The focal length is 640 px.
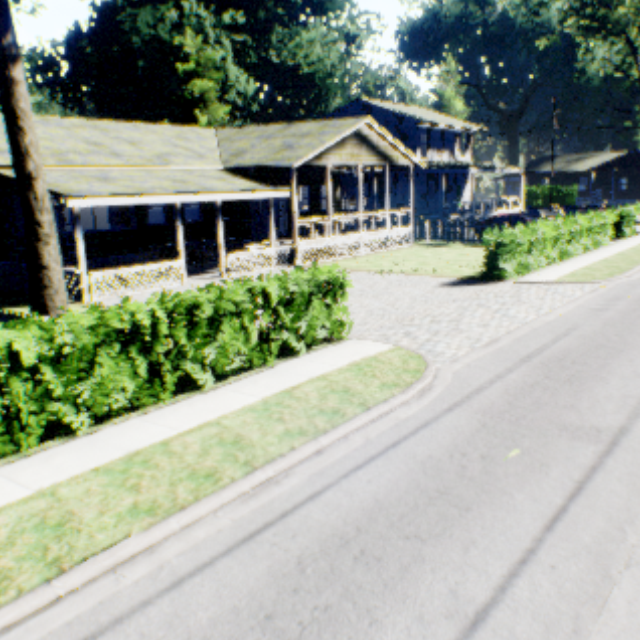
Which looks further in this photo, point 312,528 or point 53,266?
point 53,266

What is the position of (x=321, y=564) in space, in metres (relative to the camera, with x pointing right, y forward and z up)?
(0.04, 6.54, -2.48)

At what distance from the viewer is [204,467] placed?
8.72 metres

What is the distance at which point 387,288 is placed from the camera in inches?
894

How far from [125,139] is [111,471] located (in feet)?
80.2

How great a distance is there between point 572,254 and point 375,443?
22.8 meters

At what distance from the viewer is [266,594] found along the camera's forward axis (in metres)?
6.14

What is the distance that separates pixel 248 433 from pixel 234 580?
11.6 ft

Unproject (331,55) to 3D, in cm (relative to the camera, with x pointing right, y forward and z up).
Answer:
(126, 5952, 2432)

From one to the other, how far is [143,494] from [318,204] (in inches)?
1227

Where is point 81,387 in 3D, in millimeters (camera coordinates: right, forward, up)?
(-3546, 10189, -1023)

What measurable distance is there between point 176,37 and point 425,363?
178ft

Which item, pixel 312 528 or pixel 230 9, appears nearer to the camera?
pixel 312 528

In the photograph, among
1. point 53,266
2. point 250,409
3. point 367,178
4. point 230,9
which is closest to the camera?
point 250,409

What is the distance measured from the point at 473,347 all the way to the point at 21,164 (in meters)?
10.0

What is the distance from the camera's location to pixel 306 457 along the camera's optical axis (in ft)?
29.8

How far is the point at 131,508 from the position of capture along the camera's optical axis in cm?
777

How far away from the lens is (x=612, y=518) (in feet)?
22.8

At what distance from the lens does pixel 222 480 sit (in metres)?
8.34

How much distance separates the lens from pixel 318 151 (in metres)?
28.8

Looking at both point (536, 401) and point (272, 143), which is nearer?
point (536, 401)

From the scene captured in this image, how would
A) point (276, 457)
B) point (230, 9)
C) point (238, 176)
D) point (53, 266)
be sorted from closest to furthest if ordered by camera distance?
point (276, 457), point (53, 266), point (238, 176), point (230, 9)

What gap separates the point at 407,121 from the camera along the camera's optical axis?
166 ft
